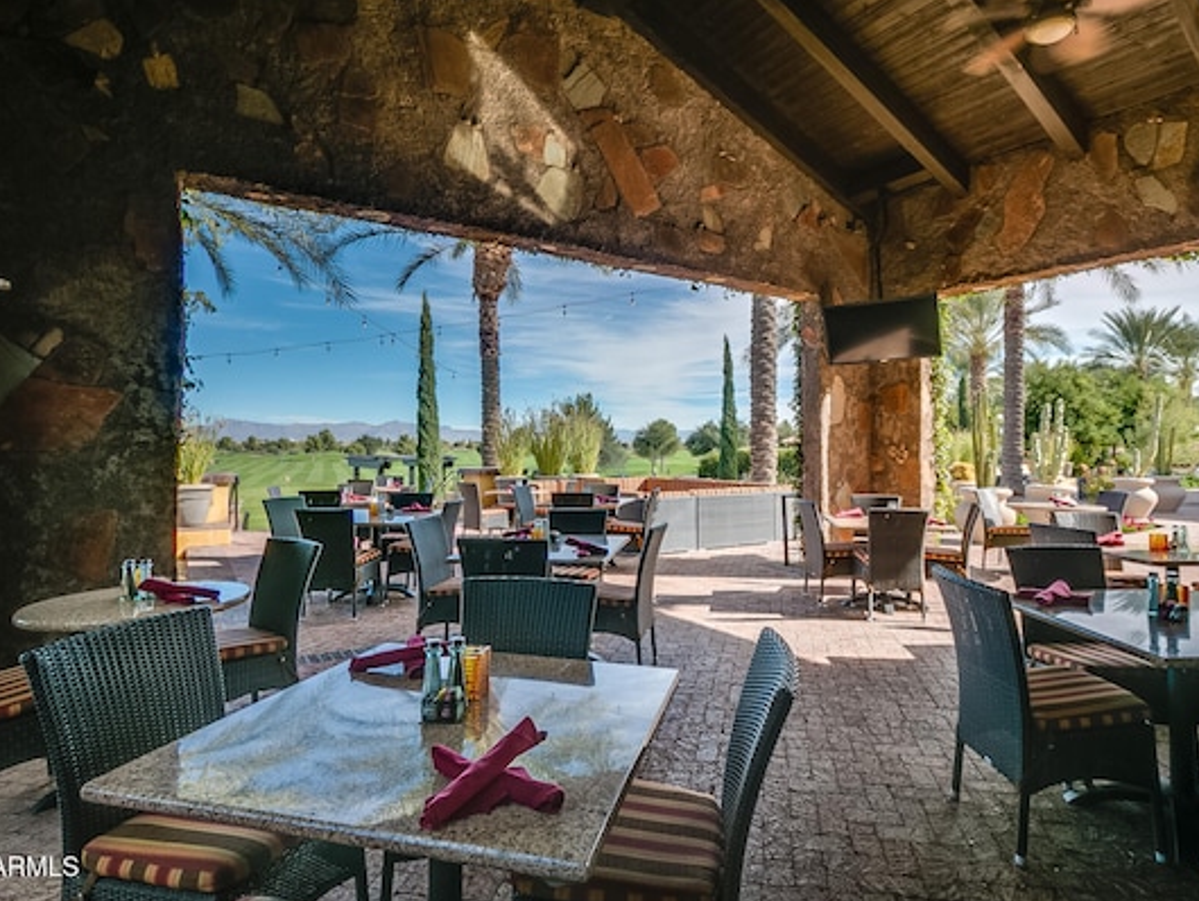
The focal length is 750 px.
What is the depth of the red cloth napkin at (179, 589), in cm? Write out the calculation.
Opposite edges: (138, 586), (218, 600)
Real size ~ 33.8 cm
Apparent size = sqrt((218 - 138)**2 + (600 - 586)**2) = 81 px
Distance from the camera = focal length * real size / apparent size = 750 * 33.8 / 81 = 313.0 cm
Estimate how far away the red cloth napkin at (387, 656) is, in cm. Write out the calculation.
Opposite edges: (349, 670), (425, 648)
Real size ~ 22.8 cm
Apparent size = sqrt((425 - 349)**2 + (670 - 648)**2) = 79 px
Distance from the camera = focal length * real size / apparent size = 750 * 22.8 / 79 = 216.5 cm
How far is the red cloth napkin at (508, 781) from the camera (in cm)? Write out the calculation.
Opposite edges: (433, 763), (564, 797)
Real size ~ 23.9 cm
Apparent size = sqrt((564 - 433)**2 + (797 - 763)**2) = 135 px
Distance from the camera = focal length * real size / apparent size = 750 * 23.9 / 135 = 132.8 cm
